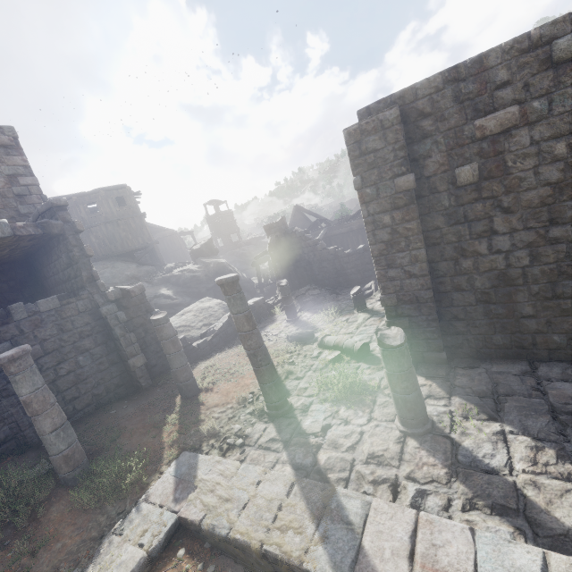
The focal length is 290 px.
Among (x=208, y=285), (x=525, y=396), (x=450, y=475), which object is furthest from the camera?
(x=208, y=285)

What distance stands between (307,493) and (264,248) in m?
39.5

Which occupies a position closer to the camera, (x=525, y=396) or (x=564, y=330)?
(x=525, y=396)

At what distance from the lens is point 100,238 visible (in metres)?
25.8

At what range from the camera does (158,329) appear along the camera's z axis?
903cm

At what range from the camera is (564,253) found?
6023mm

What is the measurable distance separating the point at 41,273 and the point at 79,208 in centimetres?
1680

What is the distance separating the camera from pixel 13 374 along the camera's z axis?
6.12m

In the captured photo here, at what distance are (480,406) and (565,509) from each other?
2228 millimetres

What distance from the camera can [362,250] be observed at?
17812 mm

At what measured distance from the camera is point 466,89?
594cm

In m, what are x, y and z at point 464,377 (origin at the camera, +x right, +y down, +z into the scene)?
(4.37, 2.24, 7.01)

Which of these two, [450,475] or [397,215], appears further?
[397,215]

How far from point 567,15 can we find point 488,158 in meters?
2.39

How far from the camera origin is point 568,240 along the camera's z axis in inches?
233

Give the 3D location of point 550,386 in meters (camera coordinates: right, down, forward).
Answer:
(5.56, 2.11, 6.00)

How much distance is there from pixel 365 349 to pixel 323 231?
16383 mm

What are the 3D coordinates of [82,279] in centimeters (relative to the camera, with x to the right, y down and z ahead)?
(-703, -23, 989)

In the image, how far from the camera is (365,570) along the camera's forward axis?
11.8 feet

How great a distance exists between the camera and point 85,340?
376 inches

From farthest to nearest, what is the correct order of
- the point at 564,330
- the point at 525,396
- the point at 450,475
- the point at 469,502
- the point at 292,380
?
the point at 292,380, the point at 564,330, the point at 525,396, the point at 450,475, the point at 469,502

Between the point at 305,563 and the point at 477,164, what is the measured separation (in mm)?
7781

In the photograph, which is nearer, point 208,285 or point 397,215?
point 397,215
